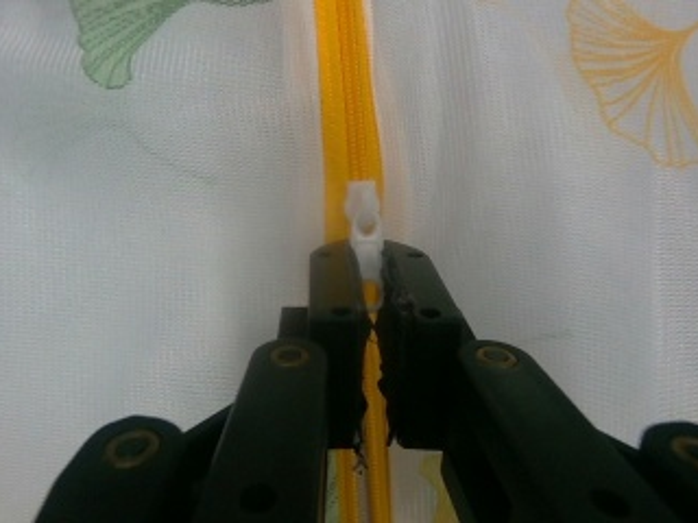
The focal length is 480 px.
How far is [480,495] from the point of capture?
0.219 feet

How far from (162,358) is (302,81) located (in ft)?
0.27

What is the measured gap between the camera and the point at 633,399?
0.474ft

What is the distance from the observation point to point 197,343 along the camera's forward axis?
0.408 ft

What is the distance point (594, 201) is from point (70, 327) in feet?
0.49

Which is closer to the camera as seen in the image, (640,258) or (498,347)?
(498,347)

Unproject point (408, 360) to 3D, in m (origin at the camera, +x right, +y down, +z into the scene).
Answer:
(0.009, 0.016, 0.077)

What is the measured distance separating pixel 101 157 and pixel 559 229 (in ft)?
0.43

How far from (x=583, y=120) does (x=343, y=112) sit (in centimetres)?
7.7

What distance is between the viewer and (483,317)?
146mm

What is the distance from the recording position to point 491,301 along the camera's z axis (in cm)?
14.6

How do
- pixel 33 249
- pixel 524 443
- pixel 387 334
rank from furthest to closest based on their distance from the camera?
pixel 33 249 → pixel 387 334 → pixel 524 443

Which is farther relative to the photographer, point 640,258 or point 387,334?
point 640,258

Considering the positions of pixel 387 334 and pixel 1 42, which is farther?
pixel 1 42

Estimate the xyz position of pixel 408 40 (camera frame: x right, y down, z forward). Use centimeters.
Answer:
(1.8, -6.7, 14.5)

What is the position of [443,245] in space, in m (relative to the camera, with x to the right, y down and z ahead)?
(0.028, -0.005, 0.144)

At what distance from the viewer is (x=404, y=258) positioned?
9.6 cm

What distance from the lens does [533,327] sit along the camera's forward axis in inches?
5.79

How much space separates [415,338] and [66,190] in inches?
4.01

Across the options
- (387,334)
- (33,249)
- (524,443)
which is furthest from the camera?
(33,249)

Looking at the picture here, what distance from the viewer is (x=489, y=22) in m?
0.15

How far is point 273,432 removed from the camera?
0.06 metres

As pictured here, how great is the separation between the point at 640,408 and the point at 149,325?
142mm
